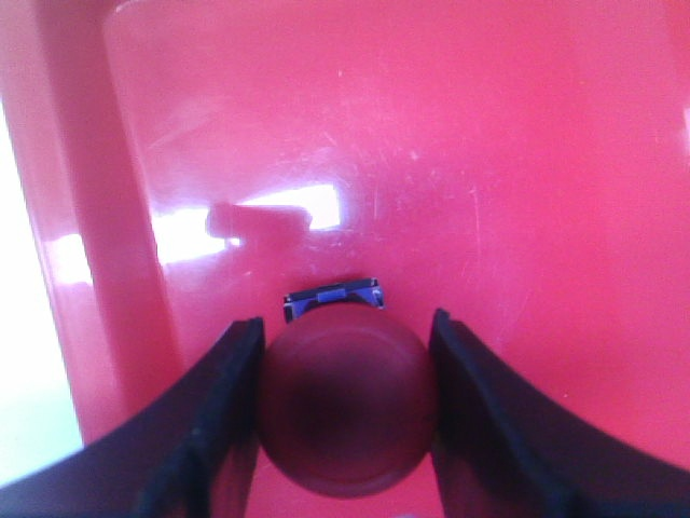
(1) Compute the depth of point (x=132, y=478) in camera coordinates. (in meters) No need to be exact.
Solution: Maybe 0.06 meters.
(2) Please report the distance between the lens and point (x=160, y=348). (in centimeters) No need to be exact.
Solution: 17 centimeters or so.
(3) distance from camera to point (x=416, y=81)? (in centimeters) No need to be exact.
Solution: It's about 18 centimeters away.
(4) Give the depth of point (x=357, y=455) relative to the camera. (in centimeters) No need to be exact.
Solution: Approximately 10 centimeters.
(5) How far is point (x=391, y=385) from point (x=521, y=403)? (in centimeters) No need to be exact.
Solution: It comes to 3 centimeters.
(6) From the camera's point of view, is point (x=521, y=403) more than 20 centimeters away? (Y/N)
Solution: N
